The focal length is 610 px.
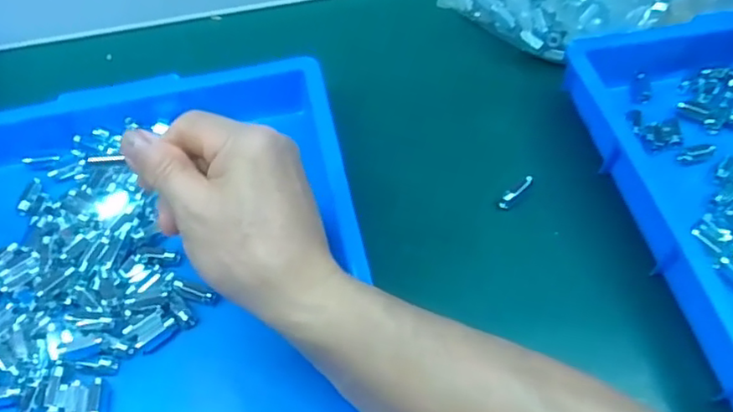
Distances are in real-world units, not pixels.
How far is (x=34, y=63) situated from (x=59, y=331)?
28.6 centimetres

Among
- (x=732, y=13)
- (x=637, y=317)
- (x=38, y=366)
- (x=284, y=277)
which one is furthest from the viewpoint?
(x=732, y=13)

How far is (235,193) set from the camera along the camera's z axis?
0.936 ft

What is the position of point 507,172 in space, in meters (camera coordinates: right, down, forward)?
(0.101, -0.024, 0.454)

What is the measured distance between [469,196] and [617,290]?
11.5cm

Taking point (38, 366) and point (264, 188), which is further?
point (38, 366)

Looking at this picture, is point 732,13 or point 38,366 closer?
point 38,366

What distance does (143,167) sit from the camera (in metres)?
0.30

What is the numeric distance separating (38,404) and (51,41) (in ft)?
1.08

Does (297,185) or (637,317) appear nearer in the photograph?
(297,185)

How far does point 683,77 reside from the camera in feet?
1.59

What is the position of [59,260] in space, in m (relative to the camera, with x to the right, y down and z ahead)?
(-0.201, 0.035, 0.384)

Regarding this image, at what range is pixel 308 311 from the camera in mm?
274

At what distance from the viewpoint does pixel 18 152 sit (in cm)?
43.6

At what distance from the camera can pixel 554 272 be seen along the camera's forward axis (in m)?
0.41

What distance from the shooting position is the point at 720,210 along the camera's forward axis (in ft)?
1.38

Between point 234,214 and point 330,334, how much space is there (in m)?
0.07

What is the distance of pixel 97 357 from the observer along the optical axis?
0.35 meters

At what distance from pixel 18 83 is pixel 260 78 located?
250 mm

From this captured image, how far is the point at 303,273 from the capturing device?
0.921 feet

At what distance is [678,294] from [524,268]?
89 millimetres

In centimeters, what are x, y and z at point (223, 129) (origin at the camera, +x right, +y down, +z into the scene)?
(-7.1, -3.8, 29.9)

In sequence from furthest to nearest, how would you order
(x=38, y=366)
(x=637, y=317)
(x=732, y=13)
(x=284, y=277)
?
(x=732, y=13) > (x=637, y=317) > (x=38, y=366) > (x=284, y=277)
